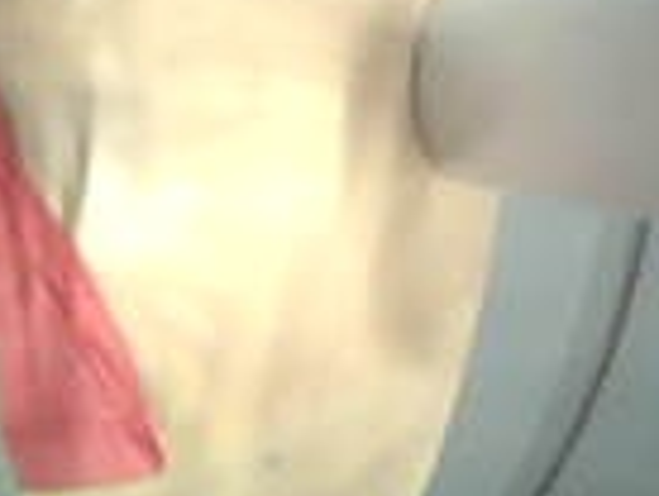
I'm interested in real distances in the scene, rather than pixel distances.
How long would a straight line from the spot at pixel (74, 217) to the spot at pixel (59, 59) be?
Answer: about 5.2 cm
How long would a straight line from the spot at pixel (389, 121) to the spot at pixel (522, 112) be?
Answer: about 7.6 cm
How long would a straight line from the spot at pixel (222, 236) to the spot at pixel (327, 326) be?
Answer: about 9.4 cm
Please compare the spot at pixel (522, 112) and the spot at pixel (389, 121) and say which is nearer to the camera.
Answer: the spot at pixel (522, 112)
Range to the spot at pixel (570, 307)?
Answer: about 71.3 cm
Depth of the spot at pixel (74, 217) from the viewer?
Answer: about 11.3 cm
